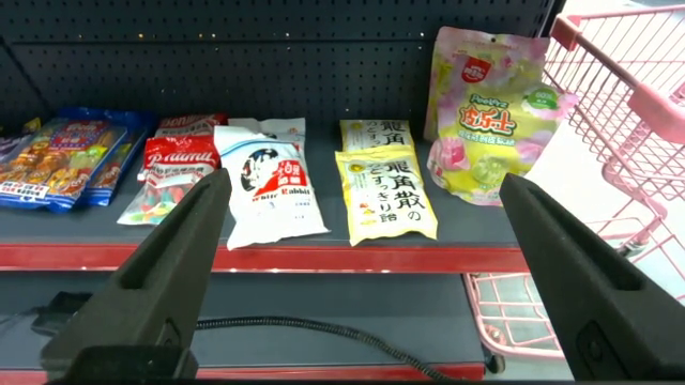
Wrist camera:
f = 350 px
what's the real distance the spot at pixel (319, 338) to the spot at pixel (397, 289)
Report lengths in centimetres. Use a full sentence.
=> The spot at pixel (319, 338) and the spot at pixel (397, 289) are 20.5 centimeters apart.
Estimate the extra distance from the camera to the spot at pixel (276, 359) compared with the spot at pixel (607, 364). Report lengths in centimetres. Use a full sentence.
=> The spot at pixel (276, 359) is more remote from the camera than the spot at pixel (607, 364) by 64.1 centimeters.
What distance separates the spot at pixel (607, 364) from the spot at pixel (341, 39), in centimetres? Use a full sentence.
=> In the real scene, the spot at pixel (607, 364) and the spot at pixel (341, 39) are separated by 54.2 centimeters, point to point.
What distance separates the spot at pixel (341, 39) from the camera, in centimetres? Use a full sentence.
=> From where the picture was taken, the spot at pixel (341, 39) is about 53.7 centimeters away.
